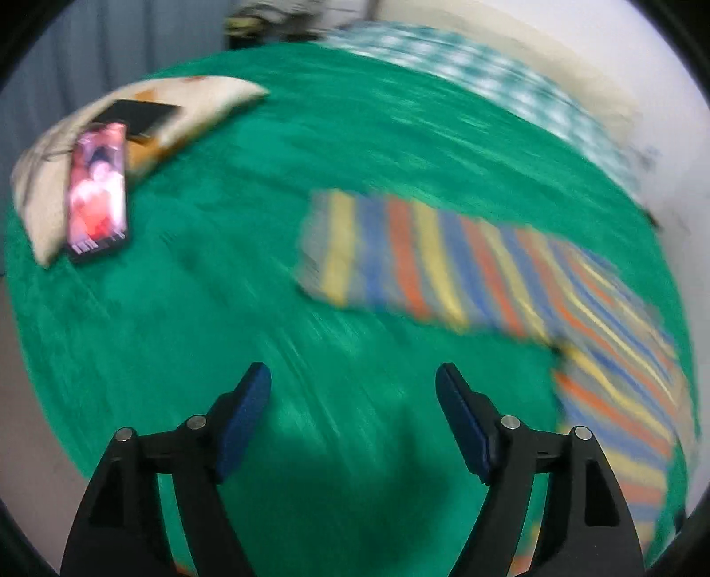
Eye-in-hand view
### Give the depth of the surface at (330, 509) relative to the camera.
12.4 cm

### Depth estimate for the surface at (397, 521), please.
12.4 cm

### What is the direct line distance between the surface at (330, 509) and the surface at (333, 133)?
38.8 cm

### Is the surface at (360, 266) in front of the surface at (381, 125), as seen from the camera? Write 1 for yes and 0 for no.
1

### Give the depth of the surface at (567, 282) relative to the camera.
24.4 cm

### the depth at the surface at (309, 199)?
24.1 cm

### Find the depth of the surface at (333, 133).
31.6 cm

